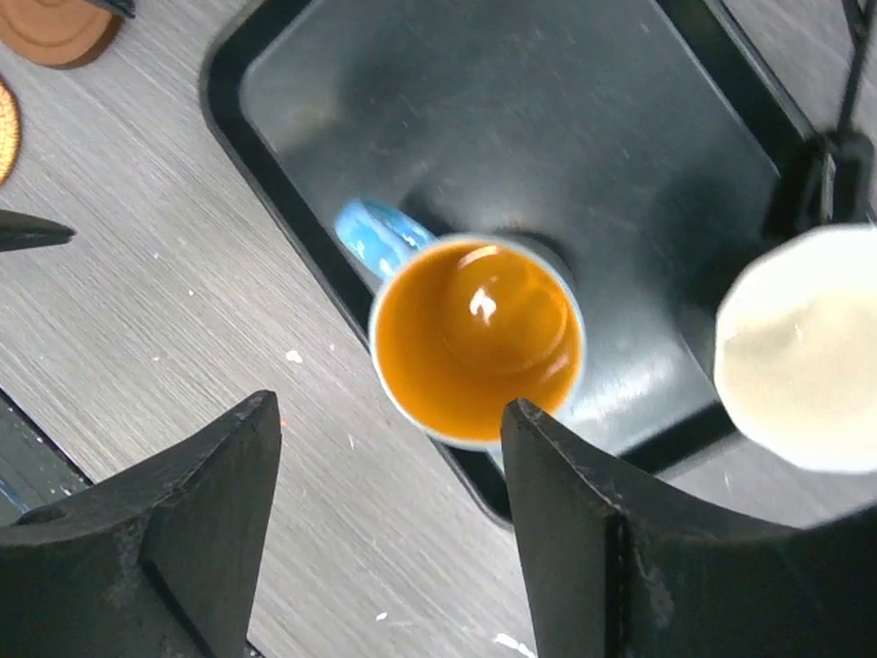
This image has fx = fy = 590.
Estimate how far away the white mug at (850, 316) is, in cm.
20.5
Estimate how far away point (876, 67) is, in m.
0.276
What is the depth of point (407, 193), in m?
0.344
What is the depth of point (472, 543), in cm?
37.3
